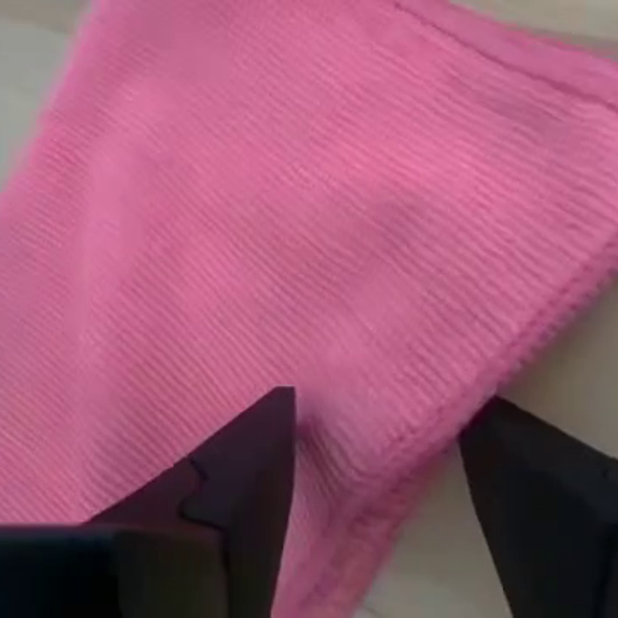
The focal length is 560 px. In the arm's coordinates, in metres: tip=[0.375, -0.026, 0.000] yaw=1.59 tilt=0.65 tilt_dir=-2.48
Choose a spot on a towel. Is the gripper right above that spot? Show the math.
Towel: pixel (335, 189)
Going straight down, the gripper lands at: (390, 407)
Gap right in the picture ≈ -0.011 m
Gap up in the picture ≈ 0.045 m
Picture right, in the arm's axes = (cos(yaw), sin(yaw)) = (cos(1.59), sin(1.59)) = (-0.019, 1.000)
Picture up, in the arm's axes = (-sin(yaw), cos(yaw)) = (-1.000, -0.019)
Move = gap right × picture right + gap up × picture up = -0.011 × (-0.019, 1.000) + 0.045 × (-1.000, -0.019) = (-0.045, -0.012) m
New position = tip + move = (0.375, -0.026) + (-0.045, -0.012) = (0.330, -0.038) m
Length of the move = √((-0.045)² + (-0.012)²) = 0.047 m
Lined up (within 0.02 m)? 0.047 ≥ 0.02, so no
